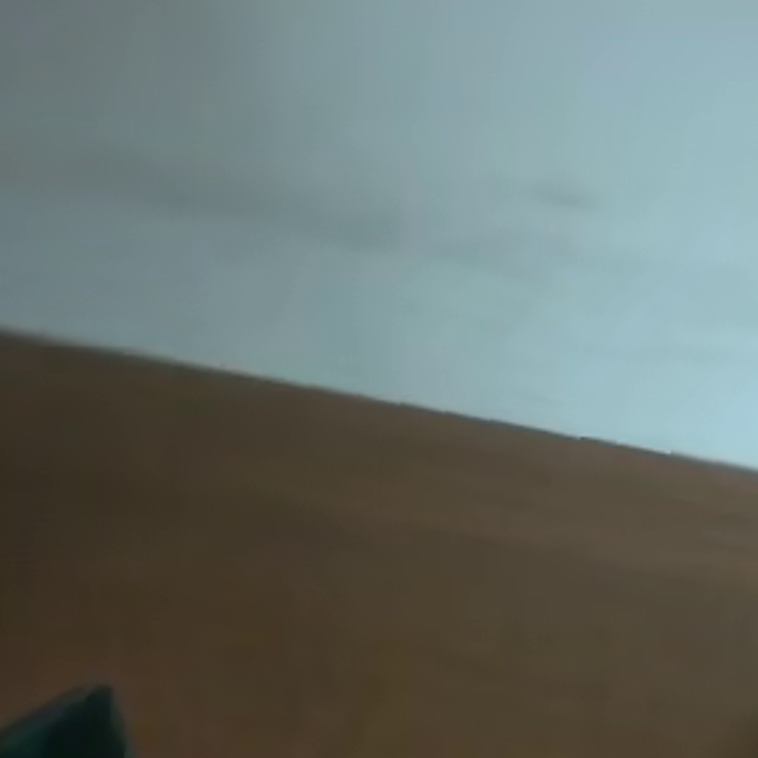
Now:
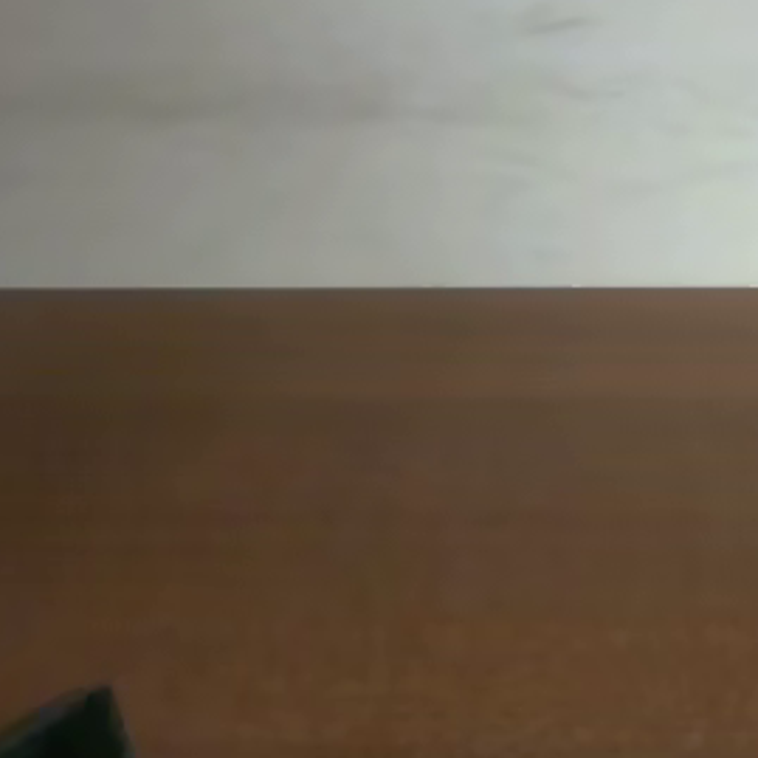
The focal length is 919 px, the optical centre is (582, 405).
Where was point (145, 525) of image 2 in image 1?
[90, 604]
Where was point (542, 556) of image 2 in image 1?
[463, 701]
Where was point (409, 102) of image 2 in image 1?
[415, 238]
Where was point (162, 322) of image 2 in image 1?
[135, 391]
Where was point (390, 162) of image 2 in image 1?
[385, 285]
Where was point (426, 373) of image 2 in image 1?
[381, 493]
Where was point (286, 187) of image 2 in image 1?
[282, 288]
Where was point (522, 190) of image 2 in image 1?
[501, 334]
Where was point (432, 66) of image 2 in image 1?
[442, 211]
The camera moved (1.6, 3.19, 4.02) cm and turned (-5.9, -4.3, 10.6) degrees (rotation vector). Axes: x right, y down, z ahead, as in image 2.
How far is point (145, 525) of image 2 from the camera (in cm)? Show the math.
In image 1: (90, 604)
Lens distortion: small
With the camera's turn undone = (90, 604) rotated by (5.9, 4.3, -10.6) degrees = (218, 578)
Shift in x = 218 - 145 = 73 px
Pixels from centre = 218 - 582 = -364 px
Depth = (focal length * move right - pixels from centre * move ahead) / shift = (919 * 1.6 - (-364) * 4.02) / 73 = (1470.4 - (-1463.28)) / 73 = 2933.68 / 73 = 40.2 cm
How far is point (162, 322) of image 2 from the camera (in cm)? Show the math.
In image 1: (135, 391)
Lens distortion: small
With the camera's turn undone = (135, 391) rotated by (5.9, 4.3, -10.6) degrees = (212, 372)
Shift in x = 212 - 162 = 50 px
Pixels from centre = 212 - 582 = -370 px
Depth = (focal length * move right - pixels from centre * move ahead) / shift = (919 * 1.6 - (-370) * 4.02) / 50 = (1470.4 - (-1487.4)) / 50 = 2957.8 / 50 = 59.2 cm
